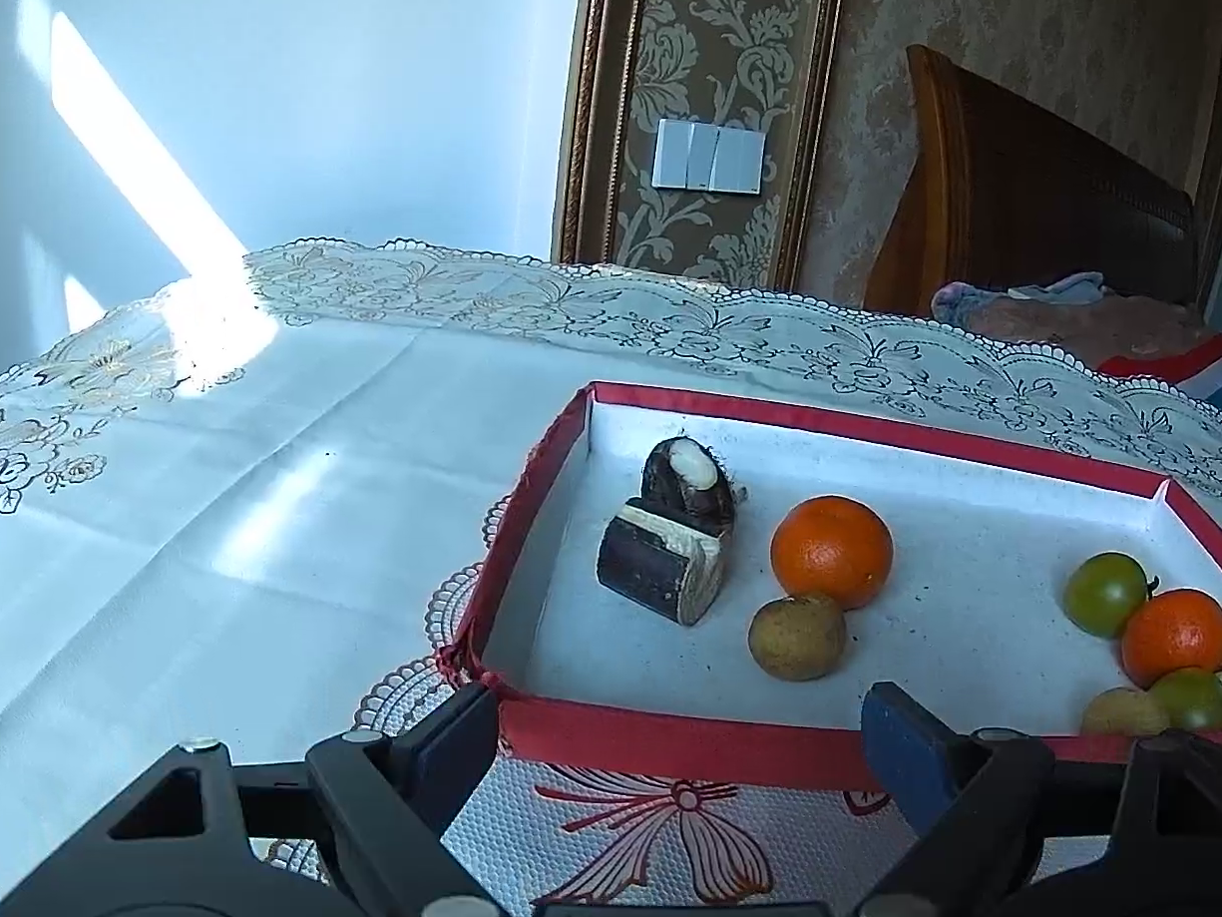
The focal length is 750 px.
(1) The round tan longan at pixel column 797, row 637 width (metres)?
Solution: roughly 0.031 metres
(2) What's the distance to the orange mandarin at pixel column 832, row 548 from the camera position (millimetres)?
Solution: Close to 252 millimetres.
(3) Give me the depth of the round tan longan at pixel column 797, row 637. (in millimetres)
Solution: Approximately 223 millimetres.
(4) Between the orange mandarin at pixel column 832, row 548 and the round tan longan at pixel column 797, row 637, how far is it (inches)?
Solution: Just about 1.7 inches.
